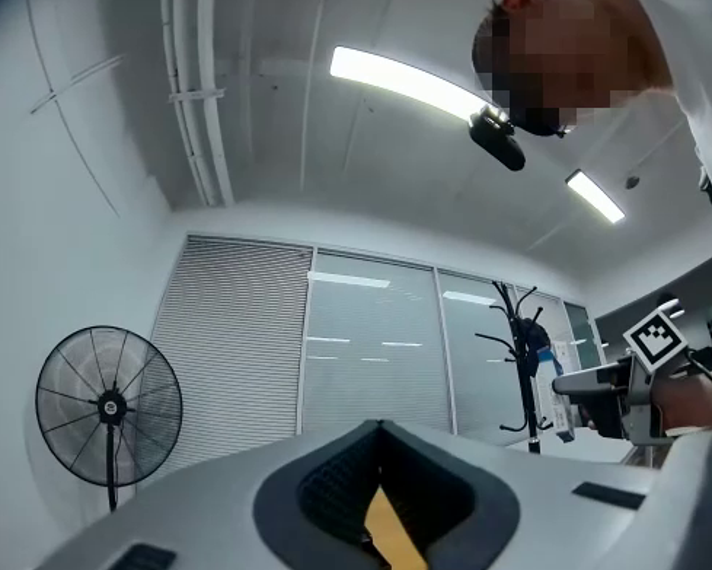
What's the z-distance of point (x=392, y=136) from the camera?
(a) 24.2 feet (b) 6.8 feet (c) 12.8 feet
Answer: b
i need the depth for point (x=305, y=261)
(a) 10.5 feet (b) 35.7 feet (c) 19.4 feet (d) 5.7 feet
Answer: d
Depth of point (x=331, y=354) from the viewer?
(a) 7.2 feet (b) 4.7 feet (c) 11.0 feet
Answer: b
